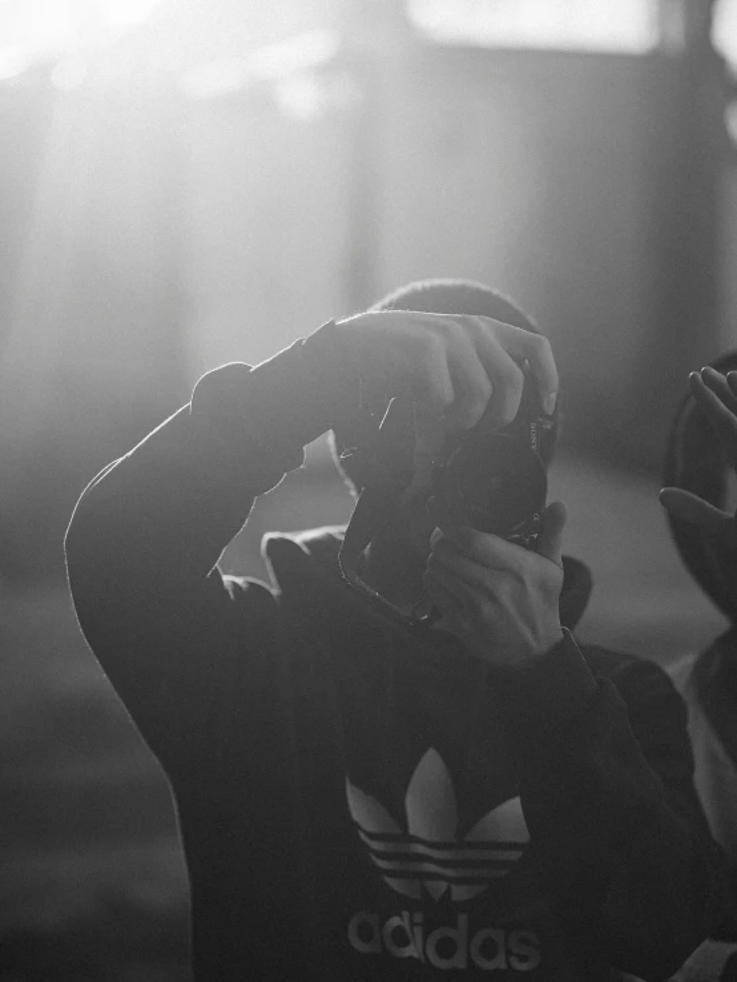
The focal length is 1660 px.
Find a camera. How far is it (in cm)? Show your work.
Pixel: (459, 491)
Endpoints: (342, 568), (555, 425)
Apparent size = sqrt((555 - 342)^2 + (568 - 425)^2) = 257 px
Physical size: about 19.0 cm
Depth = focal length * physical size / apparent size = 1660 * 19.0 / 257 = 122.7 cm
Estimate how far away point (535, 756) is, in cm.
124.4
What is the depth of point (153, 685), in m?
1.290
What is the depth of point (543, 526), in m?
1.239
